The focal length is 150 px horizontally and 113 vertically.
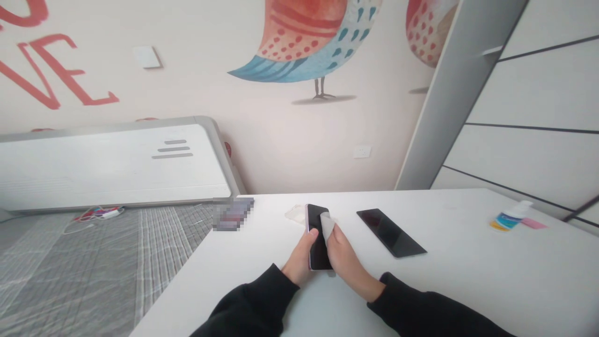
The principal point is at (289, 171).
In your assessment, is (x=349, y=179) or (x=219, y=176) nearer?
(x=219, y=176)

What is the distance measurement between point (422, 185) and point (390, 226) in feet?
2.079

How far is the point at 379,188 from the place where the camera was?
3.337 feet

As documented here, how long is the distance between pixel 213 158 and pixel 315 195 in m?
0.542

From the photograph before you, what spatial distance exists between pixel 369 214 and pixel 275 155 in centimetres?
65.2

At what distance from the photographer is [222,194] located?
81.8 cm

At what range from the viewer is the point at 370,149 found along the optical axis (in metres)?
0.873

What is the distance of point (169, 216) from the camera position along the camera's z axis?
789 millimetres

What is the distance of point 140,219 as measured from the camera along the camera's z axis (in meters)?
0.795

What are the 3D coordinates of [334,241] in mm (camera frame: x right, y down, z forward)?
(81, 170, 270)

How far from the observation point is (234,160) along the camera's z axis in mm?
917

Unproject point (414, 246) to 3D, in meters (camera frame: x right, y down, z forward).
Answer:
(0.275, 0.221, 0.328)

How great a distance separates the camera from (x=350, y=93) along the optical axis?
70.4 cm

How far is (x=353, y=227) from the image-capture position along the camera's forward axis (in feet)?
1.304

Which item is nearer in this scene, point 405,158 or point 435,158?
point 435,158

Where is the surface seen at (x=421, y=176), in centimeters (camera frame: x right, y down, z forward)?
(71.1, 4.1, 80.3)

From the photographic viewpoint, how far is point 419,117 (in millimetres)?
737

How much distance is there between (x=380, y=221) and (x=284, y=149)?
0.669 m

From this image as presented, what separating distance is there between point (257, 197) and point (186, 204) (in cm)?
60.2

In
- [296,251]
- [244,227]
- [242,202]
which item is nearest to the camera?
[296,251]

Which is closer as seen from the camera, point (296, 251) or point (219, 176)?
point (296, 251)

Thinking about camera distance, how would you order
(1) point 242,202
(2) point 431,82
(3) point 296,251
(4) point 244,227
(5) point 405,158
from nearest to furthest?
(3) point 296,251 → (4) point 244,227 → (1) point 242,202 → (2) point 431,82 → (5) point 405,158

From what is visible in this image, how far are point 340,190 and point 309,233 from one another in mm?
846
